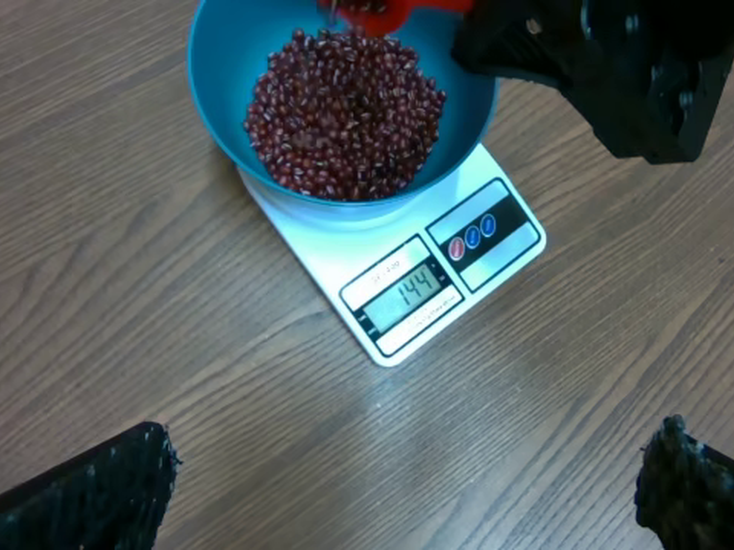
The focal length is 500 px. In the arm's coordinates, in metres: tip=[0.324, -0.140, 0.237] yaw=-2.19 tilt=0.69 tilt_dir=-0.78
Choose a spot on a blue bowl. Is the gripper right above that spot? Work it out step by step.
Blue bowl: pixel (242, 29)
Where the gripper would land: (365, 407)
Offset right in the image ≈ -0.084 m
Offset up in the image ≈ 0.218 m
Image right, in the arm's axes = (cos(yaw), sin(yaw)) = (cos(-2.19), sin(-2.19)) = (-0.580, -0.814)
Image up, in the arm's axes = (-sin(yaw), cos(yaw)) = (0.814, -0.580)
Move = offset right · image right + offset up · image up = -0.084 · (-0.580, -0.814) + 0.218 · (0.814, -0.580) = (0.226, -0.058) m
New position = tip + move = (0.324, -0.140) + (0.226, -0.058) = (0.550, -0.198) m
Distance to move = √(0.226² + (-0.058)²) = 0.233 m
Lined up (within 0.02 m)? 0.233 ≥ 0.02, so no
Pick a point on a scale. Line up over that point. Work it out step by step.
Scale: pixel (405, 262)
Where the gripper would land: (365, 407)
Offset right in the image ≈ 0.023 m
Offset up in the image ≈ 0.095 m
Image right, in the arm's axes = (cos(yaw), sin(yaw)) = (cos(-2.19), sin(-2.19)) = (-0.580, -0.814)
Image up, in the arm's axes = (-sin(yaw), cos(yaw)) = (0.814, -0.580)
Move = offset right · image right + offset up · image up = 0.023 · (-0.580, -0.814) + 0.095 · (0.814, -0.580) = (0.064, -0.074) m
New position = tip + move = (0.324, -0.140) + (0.064, -0.074) = (0.388, -0.214) m
Distance to move = √(0.064² + (-0.074)²) = 0.098 m
Already lined up (within 0.02 m)? 0.098 ≥ 0.02, so no
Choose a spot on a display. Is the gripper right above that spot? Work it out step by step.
Display: pixel (399, 300)
Where the gripper would land: (365, 407)
Offset right in the image ≈ 0.019 m
Offset up in the image ≈ 0.069 m
Image right, in the arm's axes = (cos(yaw), sin(yaw)) = (cos(-2.19), sin(-2.19)) = (-0.580, -0.814)
Image up, in the arm's axes = (-sin(yaw), cos(yaw)) = (0.814, -0.580)
Move = offset right · image right + offset up · image up = 0.019 · (-0.580, -0.814) + 0.069 · (0.814, -0.580) = (0.045, -0.055) m
New position = tip + move = (0.324, -0.140) + (0.045, -0.055) = (0.369, -0.195) m
Distance to move = √(0.045² + (-0.055)²) = 0.071 m
Lined up (within 0.02 m)? 0.071 ≥ 0.02, so no
